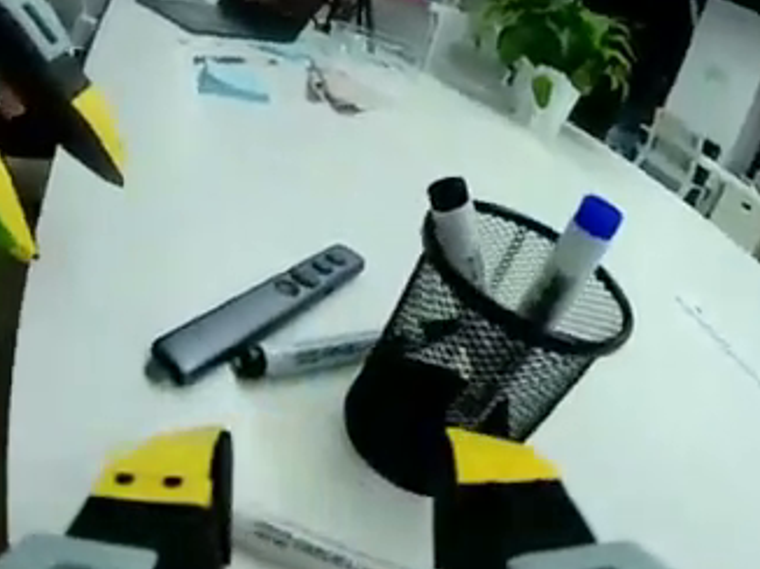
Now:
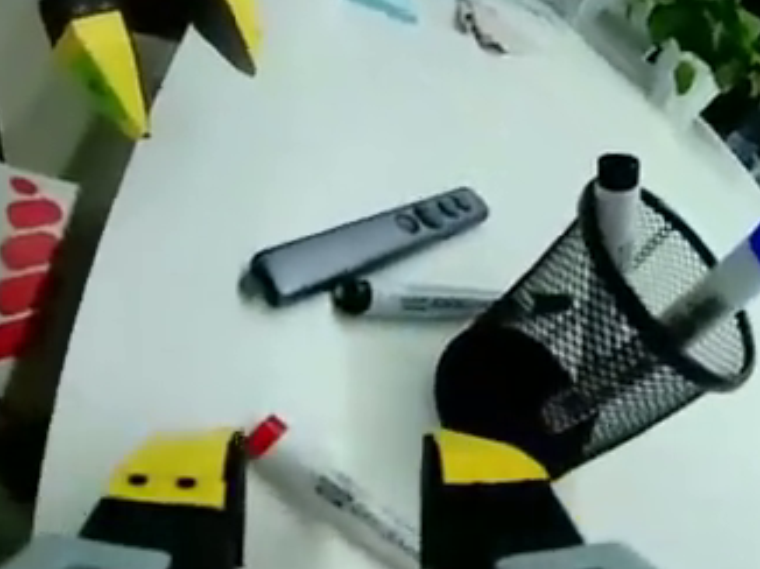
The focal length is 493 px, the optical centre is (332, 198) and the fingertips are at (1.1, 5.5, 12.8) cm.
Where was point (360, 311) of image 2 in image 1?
[259, 374]
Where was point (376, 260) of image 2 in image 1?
[265, 326]
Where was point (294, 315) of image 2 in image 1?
[201, 390]
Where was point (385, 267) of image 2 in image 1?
[274, 330]
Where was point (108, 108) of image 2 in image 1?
out of view
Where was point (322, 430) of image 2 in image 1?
[248, 484]
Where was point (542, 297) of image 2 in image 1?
[428, 324]
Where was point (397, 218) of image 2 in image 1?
[277, 285]
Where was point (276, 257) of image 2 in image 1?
[173, 341]
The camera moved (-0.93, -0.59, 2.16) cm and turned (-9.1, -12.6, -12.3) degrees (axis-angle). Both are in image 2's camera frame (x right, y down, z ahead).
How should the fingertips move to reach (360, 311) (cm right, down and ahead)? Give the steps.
Match in image 1: (259, 374)
Lens distortion: too large to triangulate
Depth by eye ≈ 19.5 cm
Right of the camera = (x - centre x) × depth / focal length = (360 - 332) × 19.5 / 493 = 1.1 cm
Down from the camera = (y - centre y) × depth / focal length = (311 - 198) × 19.5 / 493 = 4.5 cm
From the fingertips = (right, down, depth) - fingertips = (1.1, 4.5, 19.5) - (1.1, 5.5, 12.8) = (0.0, -1.0, 6.7) cm
If I closed now, would that point be between the fingertips? no
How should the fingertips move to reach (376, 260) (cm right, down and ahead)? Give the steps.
Match in image 1: (265, 326)
Lens distortion: too large to triangulate
Depth by eye ≈ 21.4 cm
Right of the camera = (x - centre x) × depth / focal length = (376 - 332) × 21.4 / 493 = 1.9 cm
Down from the camera = (y - centre y) × depth / focal length = (260 - 198) × 21.4 / 493 = 2.7 cm
From the fingertips = (right, down, depth) - fingertips = (1.9, 2.7, 21.4) - (1.1, 5.5, 12.8) = (0.8, -2.8, 8.6) cm
If I closed now, would that point be between the fingertips? no
